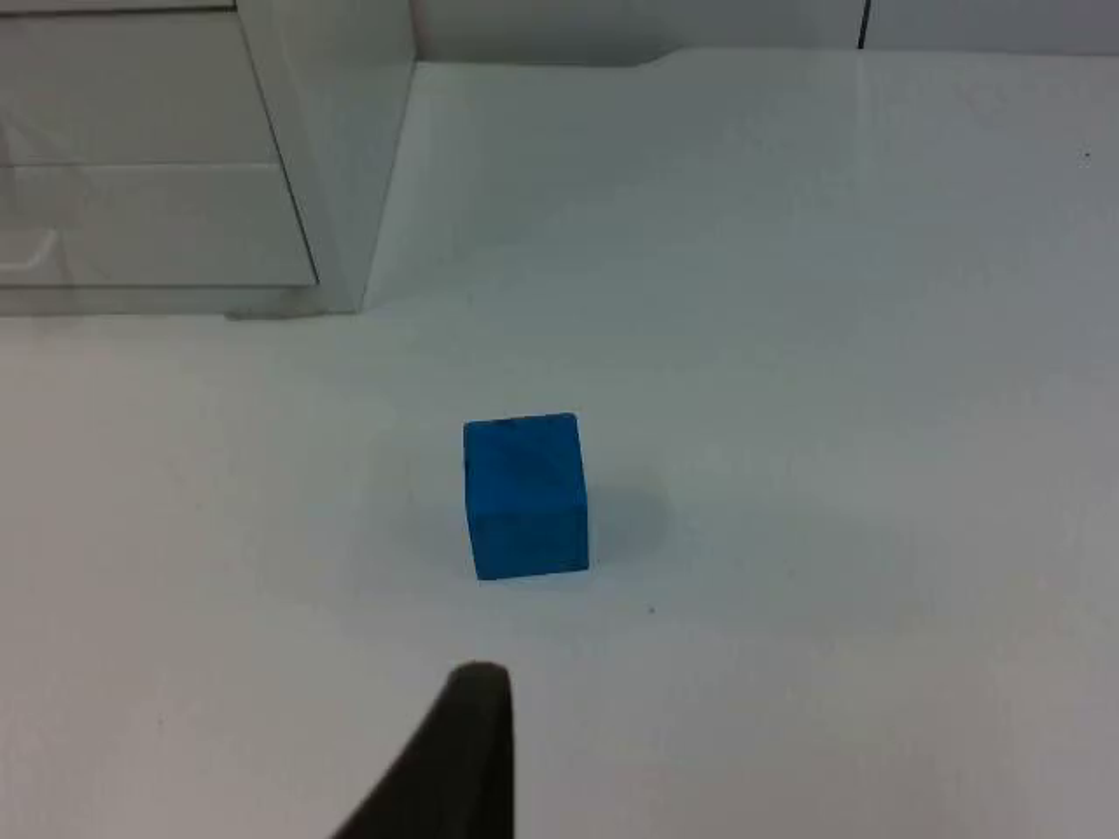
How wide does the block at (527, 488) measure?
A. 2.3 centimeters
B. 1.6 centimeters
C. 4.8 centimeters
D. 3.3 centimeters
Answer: C.
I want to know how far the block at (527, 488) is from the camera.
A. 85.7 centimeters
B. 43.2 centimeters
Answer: B.
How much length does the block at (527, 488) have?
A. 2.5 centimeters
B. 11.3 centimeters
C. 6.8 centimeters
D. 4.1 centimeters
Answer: C.
